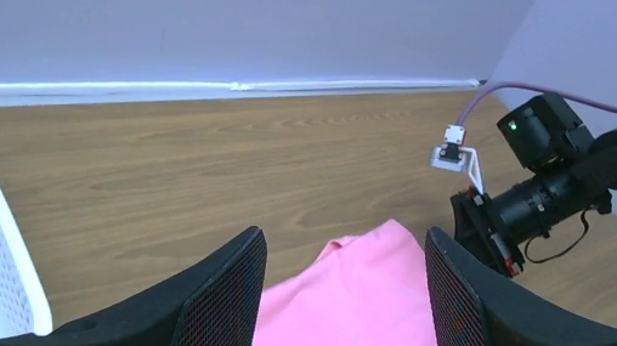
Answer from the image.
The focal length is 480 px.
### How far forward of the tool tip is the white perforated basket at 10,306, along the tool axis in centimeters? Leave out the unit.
6.5

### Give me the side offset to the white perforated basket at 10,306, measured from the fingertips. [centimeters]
25.6 left

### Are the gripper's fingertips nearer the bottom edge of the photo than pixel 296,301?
no

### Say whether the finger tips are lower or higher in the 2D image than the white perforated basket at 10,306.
higher

